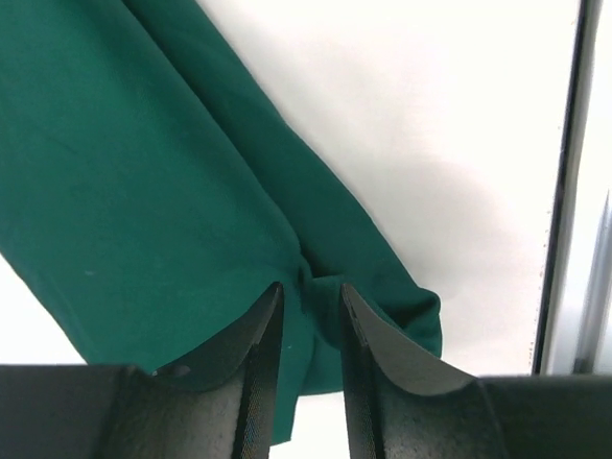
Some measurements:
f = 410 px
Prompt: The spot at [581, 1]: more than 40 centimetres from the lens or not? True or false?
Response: false

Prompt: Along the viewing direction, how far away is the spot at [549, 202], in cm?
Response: approx. 17.2 centimetres

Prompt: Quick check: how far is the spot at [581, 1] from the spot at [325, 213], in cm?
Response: approx. 12.7 centimetres

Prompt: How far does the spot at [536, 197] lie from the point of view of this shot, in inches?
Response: approx. 6.8 inches

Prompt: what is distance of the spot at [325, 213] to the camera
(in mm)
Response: approx. 191 millimetres

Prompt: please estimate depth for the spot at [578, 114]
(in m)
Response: approx. 0.158 metres

